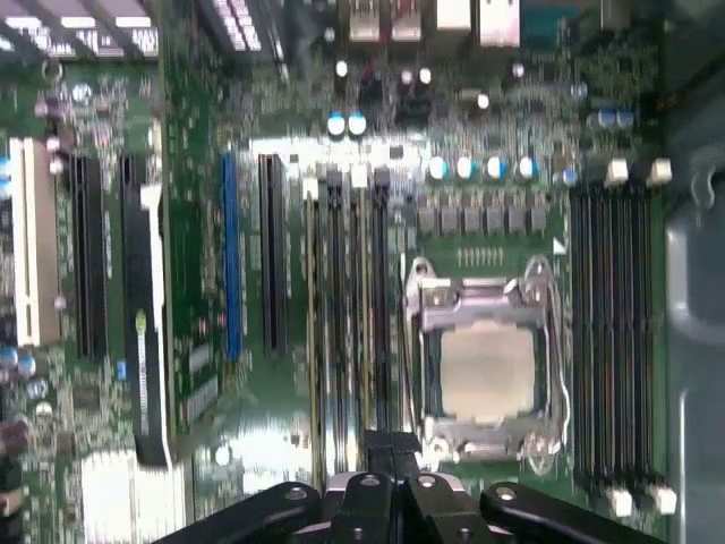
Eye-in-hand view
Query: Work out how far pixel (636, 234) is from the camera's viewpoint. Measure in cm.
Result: 20.9
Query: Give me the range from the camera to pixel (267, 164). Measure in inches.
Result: 7.8
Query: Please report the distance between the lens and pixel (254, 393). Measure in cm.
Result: 20.6
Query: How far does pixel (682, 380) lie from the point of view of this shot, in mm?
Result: 208
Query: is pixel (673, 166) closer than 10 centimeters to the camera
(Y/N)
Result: N
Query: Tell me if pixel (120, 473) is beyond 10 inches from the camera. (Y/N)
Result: N
